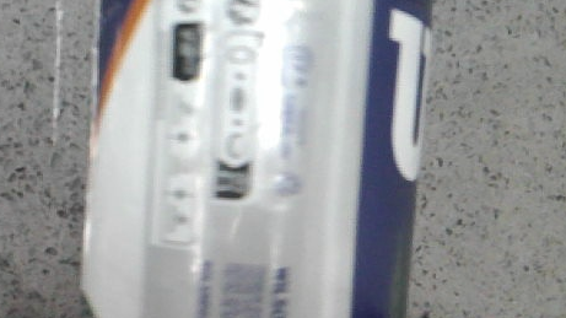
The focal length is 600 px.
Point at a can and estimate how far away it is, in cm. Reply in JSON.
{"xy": [258, 134], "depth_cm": 8.1}
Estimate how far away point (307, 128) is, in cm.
8.2
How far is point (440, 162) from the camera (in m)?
0.205
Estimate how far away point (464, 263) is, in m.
0.212
